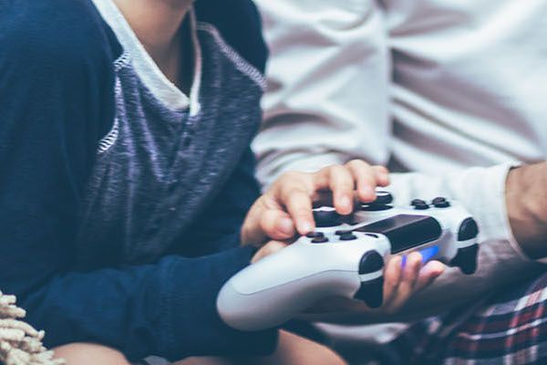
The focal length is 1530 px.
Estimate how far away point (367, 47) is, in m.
1.225
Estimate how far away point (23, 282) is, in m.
0.923
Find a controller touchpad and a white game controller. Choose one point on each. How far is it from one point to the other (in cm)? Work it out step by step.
Controller touchpad: pixel (406, 231), depth ≈ 90.8 cm
White game controller: pixel (346, 259), depth ≈ 87.1 cm
Offset across the image ≈ 4.0 cm
Depth offset = 90.8 − 87.1 = 3.7 cm
Straight-line distance = √(offset across the image² + depth offset²) = √(4.0² + 3.7²) = 5.4 cm
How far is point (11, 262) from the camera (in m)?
0.917
